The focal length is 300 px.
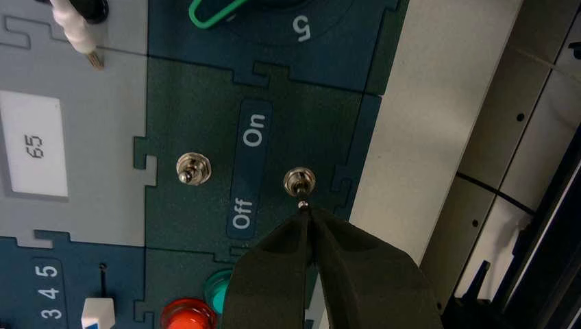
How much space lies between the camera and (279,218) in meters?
0.17

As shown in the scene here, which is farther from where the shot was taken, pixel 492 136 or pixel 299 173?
pixel 492 136

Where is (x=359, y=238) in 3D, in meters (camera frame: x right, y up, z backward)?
(0.023, -0.024, -0.098)

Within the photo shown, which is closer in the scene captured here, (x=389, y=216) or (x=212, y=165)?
(x=212, y=165)

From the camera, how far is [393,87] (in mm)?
233

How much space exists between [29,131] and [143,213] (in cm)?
6.3

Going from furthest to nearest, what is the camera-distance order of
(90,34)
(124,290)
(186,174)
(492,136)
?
(492,136) > (124,290) > (186,174) > (90,34)

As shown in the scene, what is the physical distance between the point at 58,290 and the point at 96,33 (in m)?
0.14

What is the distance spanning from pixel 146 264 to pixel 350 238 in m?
0.13

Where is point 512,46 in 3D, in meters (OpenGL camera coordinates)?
(0.235, 0.126, -0.310)

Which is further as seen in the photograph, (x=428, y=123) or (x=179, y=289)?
(x=428, y=123)

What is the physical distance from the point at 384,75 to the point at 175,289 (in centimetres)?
16.6

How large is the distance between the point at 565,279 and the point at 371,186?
0.19 meters

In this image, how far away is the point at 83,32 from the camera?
0.359ft

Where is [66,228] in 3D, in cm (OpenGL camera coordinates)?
(-11.7, -3.3, -15.5)

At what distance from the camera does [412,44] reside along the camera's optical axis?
223 mm

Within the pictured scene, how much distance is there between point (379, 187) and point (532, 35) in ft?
0.78

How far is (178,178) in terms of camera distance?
151 millimetres

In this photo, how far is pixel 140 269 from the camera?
16.8cm

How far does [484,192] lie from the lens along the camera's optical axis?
0.37m

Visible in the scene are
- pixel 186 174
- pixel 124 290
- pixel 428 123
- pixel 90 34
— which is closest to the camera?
pixel 90 34

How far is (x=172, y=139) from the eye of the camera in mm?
144

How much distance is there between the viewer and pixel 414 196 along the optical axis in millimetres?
271
